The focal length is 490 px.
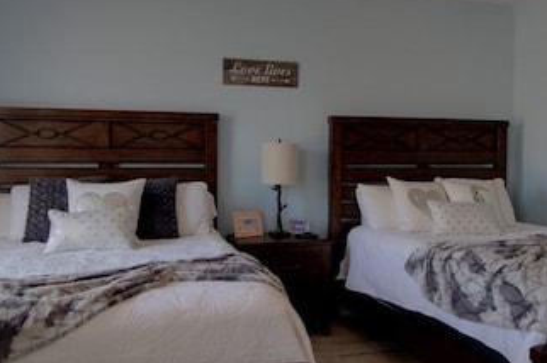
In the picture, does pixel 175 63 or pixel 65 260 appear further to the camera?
pixel 175 63

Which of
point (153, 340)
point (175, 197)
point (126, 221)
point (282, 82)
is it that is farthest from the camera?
point (282, 82)

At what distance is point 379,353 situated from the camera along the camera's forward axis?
308cm

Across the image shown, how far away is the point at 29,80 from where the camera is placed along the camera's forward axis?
3.26 m

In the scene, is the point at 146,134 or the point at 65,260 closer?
the point at 65,260

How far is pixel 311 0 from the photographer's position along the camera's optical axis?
3.75 metres

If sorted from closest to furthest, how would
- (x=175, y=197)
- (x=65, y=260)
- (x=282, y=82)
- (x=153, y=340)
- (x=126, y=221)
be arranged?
1. (x=153, y=340)
2. (x=65, y=260)
3. (x=126, y=221)
4. (x=175, y=197)
5. (x=282, y=82)

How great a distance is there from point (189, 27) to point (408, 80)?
1791 millimetres

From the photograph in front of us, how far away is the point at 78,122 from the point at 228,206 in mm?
1174

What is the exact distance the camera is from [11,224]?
2.93m

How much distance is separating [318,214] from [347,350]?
3.53 feet

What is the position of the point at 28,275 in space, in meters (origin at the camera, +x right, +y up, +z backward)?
(-0.96, -0.37, -1.90)

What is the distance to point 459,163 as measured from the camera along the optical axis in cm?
406

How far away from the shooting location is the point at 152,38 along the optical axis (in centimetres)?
345

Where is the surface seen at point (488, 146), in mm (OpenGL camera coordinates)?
(1786, 286, -4118)

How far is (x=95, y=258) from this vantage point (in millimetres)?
2214

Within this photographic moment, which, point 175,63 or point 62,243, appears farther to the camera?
point 175,63

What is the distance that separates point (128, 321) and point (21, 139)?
7.21 ft

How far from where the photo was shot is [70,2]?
10.8 feet

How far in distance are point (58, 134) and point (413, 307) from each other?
2.46 metres

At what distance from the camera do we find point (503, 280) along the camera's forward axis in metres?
2.06

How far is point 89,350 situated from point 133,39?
251 centimetres

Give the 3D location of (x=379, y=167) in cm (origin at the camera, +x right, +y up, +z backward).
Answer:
(82, 11, -384)
